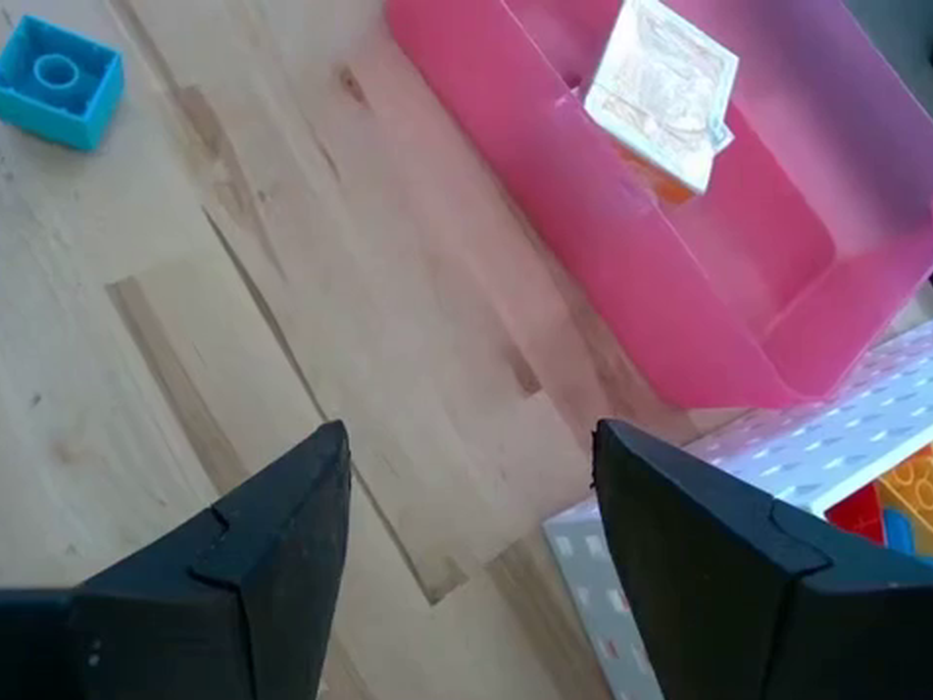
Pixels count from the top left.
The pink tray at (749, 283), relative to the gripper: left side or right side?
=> right
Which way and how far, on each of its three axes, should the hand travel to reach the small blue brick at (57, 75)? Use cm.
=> 13.7 to the left, then 6.8 up, then 14.0 forward
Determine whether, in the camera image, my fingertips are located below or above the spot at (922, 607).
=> above
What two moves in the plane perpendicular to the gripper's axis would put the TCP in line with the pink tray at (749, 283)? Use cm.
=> 15.4 to the right, then 2.5 down
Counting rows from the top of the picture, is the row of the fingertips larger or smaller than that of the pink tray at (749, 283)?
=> larger
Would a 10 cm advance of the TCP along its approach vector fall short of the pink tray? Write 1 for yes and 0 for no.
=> 1
